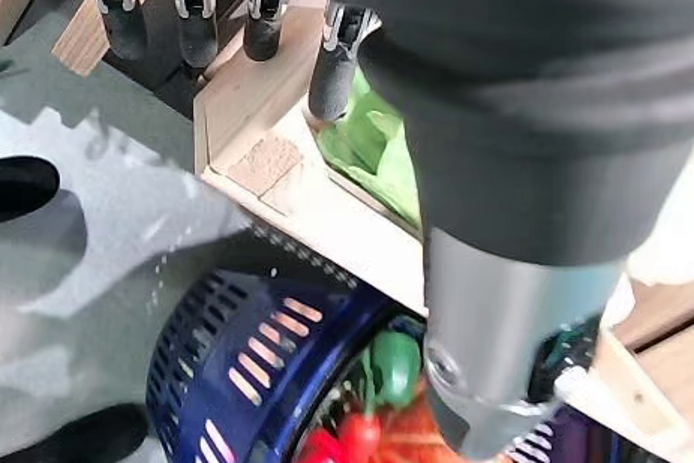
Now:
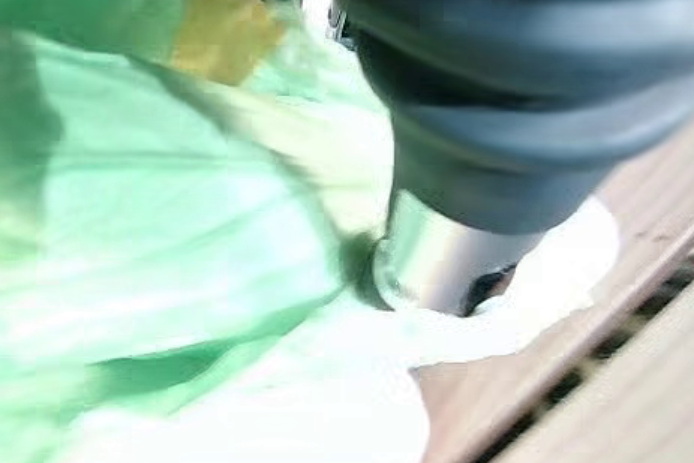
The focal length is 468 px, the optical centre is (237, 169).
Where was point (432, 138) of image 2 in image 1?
moved
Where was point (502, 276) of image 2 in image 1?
on the gripper
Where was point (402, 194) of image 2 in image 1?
moved
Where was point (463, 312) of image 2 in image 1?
on the gripper
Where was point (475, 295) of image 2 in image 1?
on the gripper
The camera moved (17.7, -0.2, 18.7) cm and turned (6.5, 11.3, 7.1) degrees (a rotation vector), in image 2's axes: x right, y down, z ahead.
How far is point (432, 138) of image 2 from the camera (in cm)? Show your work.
Match in image 1: it moved, so can't triangulate
Depth by eye: about 6.4 cm
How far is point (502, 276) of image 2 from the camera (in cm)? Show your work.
Match in image 1: it moves with the camera, so can't triangulate
Depth by eye: about 7.5 cm
